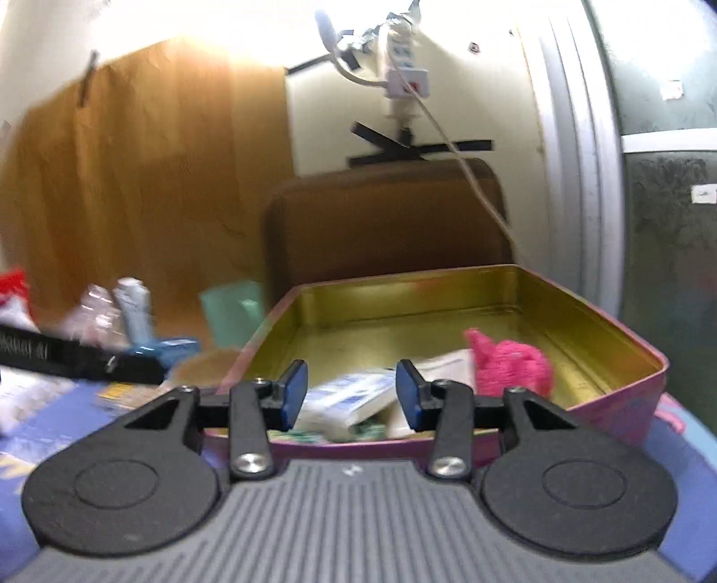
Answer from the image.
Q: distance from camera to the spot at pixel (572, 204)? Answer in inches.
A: Close to 17.2 in.
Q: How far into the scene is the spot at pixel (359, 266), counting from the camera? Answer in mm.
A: It's about 464 mm away.
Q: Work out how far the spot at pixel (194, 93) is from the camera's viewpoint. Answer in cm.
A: Roughly 41.6 cm.
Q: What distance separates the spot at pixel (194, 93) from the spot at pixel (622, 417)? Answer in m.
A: 0.615 m or so.
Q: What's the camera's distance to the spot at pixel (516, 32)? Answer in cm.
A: It's roughly 40.2 cm from the lens.
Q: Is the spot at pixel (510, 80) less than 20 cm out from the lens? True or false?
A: False
